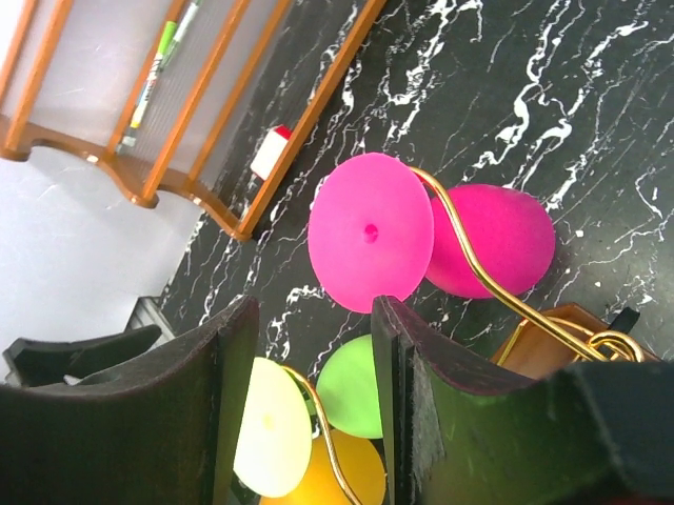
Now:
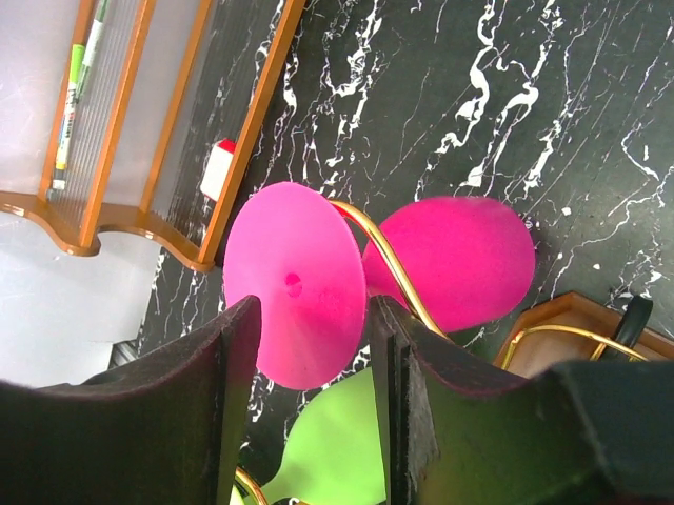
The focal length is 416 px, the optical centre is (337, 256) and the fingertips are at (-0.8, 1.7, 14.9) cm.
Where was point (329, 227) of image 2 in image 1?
[409, 191]
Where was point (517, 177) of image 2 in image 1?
[541, 198]
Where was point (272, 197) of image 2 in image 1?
[359, 165]
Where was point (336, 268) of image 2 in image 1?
[411, 223]
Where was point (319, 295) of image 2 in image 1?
[393, 242]
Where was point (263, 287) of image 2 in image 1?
[343, 234]
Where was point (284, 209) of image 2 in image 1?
[371, 175]
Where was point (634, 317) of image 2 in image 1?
[620, 325]
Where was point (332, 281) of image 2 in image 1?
[406, 232]
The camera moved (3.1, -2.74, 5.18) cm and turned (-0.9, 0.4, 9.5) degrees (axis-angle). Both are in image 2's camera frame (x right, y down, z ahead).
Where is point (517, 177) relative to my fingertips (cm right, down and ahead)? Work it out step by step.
Match in image 1: (541, 198)
Lens distortion: small
Corrected for the turn = (541, 198) rotated by (0.9, -0.4, -9.5) degrees = (525, 159)
Shift in y = 159 − 177 = -18 px
Pixels from centre = 159 − 256 = -97 px
Depth = (focal length × move down − pixels from centre × move ahead) ÷ shift = (416 × (-2.74) − (-97) × 5.18) ÷ (-18) = (-1139.84 − (-502.46)) ÷ (-18) = -637.38 ÷ (-18) = 35.4 cm
Right of the camera = (x − centre x) × depth ÷ focal length = (517 − 337) × 35.4 ÷ 416 = 15.3 cm
Down from the camera = (y − centre y) × depth ÷ focal length = (177 − 256) × 35.4 ÷ 416 = -6.7 cm
From the fingertips = (right, down, depth) − fingertips = (15.3, -6.7, 35.4) − (-0.8, 1.7, 14.9) = (16.1, -8.4, 20.5) cm
Between the fingers? no
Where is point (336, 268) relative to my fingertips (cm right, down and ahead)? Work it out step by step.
Match in image 1: (411, 223)
Lens distortion: small
Corrected for the turn = (411, 223) rotated by (0.9, -0.4, -9.5) degrees = (401, 205)
Shift in x = 401 − 336 = 65 px
Pixels from centre = 401 − 337 = 64 px
Depth = (focal length × move right − pixels from centre × move ahead) ÷ shift = (416 × 3.1 − 64 × 5.18) ÷ 65 = (1289.6 − 331.52) ÷ 65 = 958.08 ÷ 65 = 14.7 cm
Right of the camera = (x − centre x) × depth ÷ focal length = (336 − 337) × 14.7 ÷ 416 = 0.0 cm
Down from the camera = (y − centre y) × depth ÷ focal length = (268 − 256) × 14.7 ÷ 416 = 0.4 cm
From the fingertips = (right, down, depth) − fingertips = (0.0, 0.4, 14.7) − (-0.8, 1.7, 14.9) = (0.8, -1.3, -0.2) cm
Between the fingers? maybe
